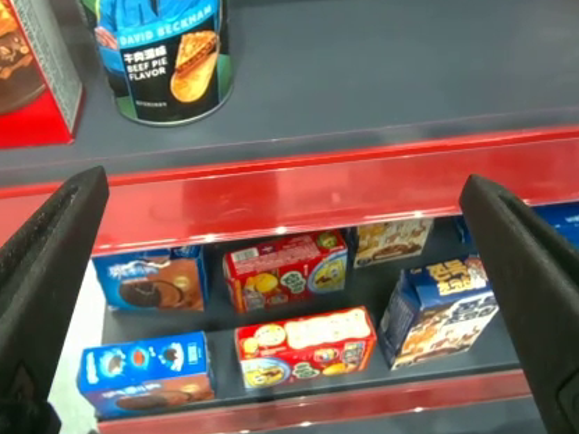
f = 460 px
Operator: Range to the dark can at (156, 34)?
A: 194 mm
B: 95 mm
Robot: A
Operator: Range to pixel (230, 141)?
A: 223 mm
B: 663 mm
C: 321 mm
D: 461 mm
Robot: A
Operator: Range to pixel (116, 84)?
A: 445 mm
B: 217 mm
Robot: B
